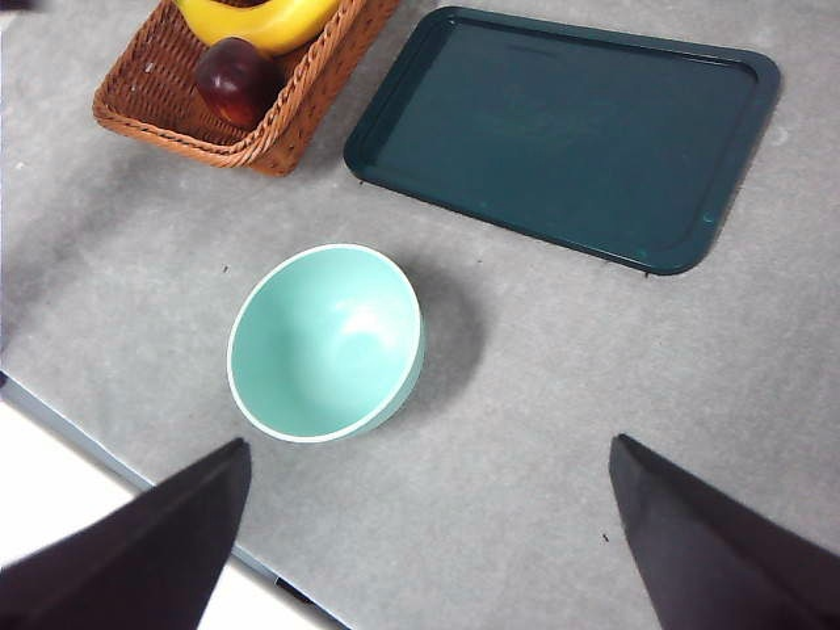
Tell me if the tool tip is pointed at the dark green tray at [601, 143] with no more than 5 centimetres of miss. Reply YES or NO. -> NO
Give me the range from the camera to the teal bowl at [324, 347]. No need to be exact. Don't use digits. -> thirty-nine centimetres
How far forward is the dark green tray, measured from the fingertips along where the gripper points? No need to be exact. Don't use digits. -> thirty centimetres
side-to-side offset of the teal bowl from fingertips
No need to be exact. Don't use digits. -> left: seven centimetres
